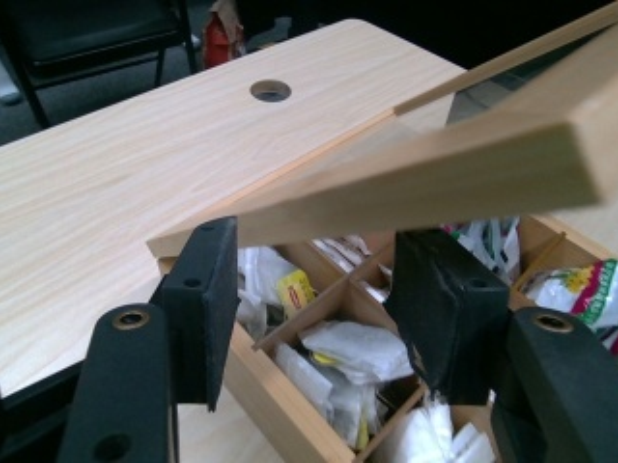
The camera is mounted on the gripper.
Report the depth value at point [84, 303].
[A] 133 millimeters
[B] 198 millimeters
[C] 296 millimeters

[C] 296 millimeters

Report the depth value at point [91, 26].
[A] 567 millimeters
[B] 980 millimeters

[B] 980 millimeters

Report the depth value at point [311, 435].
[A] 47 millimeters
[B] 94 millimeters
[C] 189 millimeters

[C] 189 millimeters

